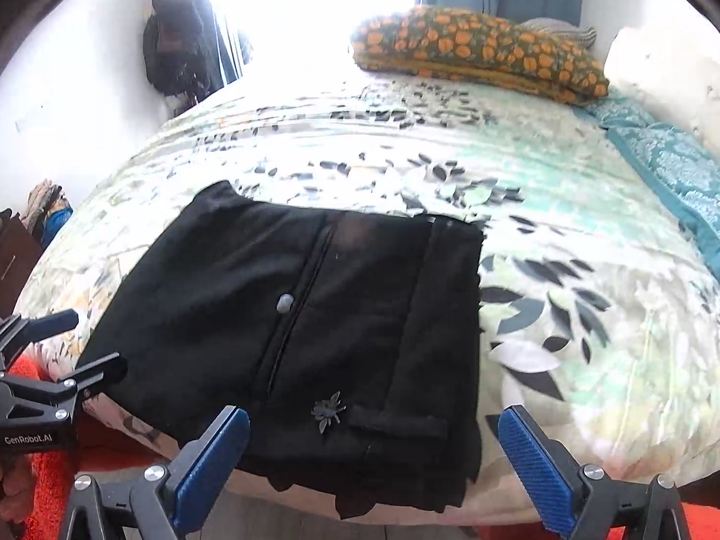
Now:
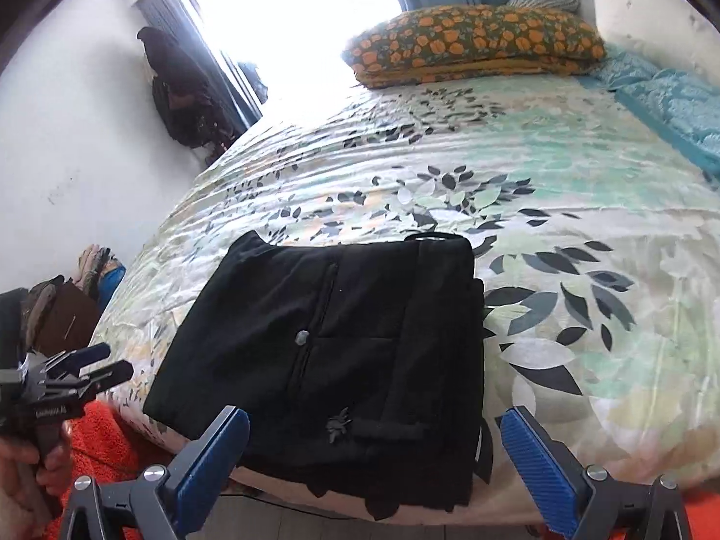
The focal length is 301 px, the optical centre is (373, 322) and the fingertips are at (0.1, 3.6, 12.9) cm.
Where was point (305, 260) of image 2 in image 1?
[290, 219]
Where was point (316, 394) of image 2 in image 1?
[298, 372]
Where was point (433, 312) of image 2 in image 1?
[448, 296]
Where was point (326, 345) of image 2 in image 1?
[313, 318]
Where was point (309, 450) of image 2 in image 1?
[290, 440]
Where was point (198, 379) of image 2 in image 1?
[145, 340]
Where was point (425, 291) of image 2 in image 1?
[436, 274]
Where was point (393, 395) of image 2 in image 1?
[398, 383]
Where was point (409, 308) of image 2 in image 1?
[422, 288]
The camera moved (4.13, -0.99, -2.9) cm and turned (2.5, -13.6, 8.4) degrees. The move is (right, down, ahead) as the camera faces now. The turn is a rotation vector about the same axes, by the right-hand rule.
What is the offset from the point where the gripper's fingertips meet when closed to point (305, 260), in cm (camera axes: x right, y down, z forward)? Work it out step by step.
In image 1: (290, 219)
Lens distortion: small
With the camera's turn undone = (290, 219) rotated by (-2.5, 13.6, -8.4) degrees = (351, 245)
Shift in x = 351 − 305 = 46 px
Pixels from centre = 351 − 373 = -22 px
Depth = (focal length × move right − pixels from centre × move ahead) ÷ shift = (301 × 4.13 − (-22) × (-2.9)) ÷ 46 = (1243.13 − 63.8) ÷ 46 = 1179.33 ÷ 46 = 25.6 cm
Right of the camera ≈ -5.9 cm
Down from the camera ≈ -5.5 cm
Offset = (right, down, depth) − fingertips = (-5.9, -5.5, 25.6) − (0.1, 3.6, 12.9) = (-6.0, -9.1, 12.7) cm
Between the fingers? no
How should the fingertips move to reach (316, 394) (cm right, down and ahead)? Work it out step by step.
In image 1: (298, 372)
Lens distortion: small
With the camera's turn undone = (298, 372) rotated by (-2.5, 13.6, -8.4) degrees = (379, 389)
Shift in x = 379 − 316 = 63 px
Pixels from centre = 379 − 373 = 6 px
Depth = (focal length × move right − pixels from centre × move ahead) ÷ shift = (301 × 4.13 − 6 × (-2.9)) ÷ 63 = (1243.13 − (-17.4)) ÷ 63 = 1260.53 ÷ 63 = 20.0 cm
Right of the camera ≈ -3.9 cm
Down from the camera ≈ 4.9 cm
Offset = (right, down, depth) − fingertips = (-3.9, 4.9, 20.0) − (0.1, 3.6, 12.9) = (-4.0, 1.3, 7.1) cm
Between the fingers? no
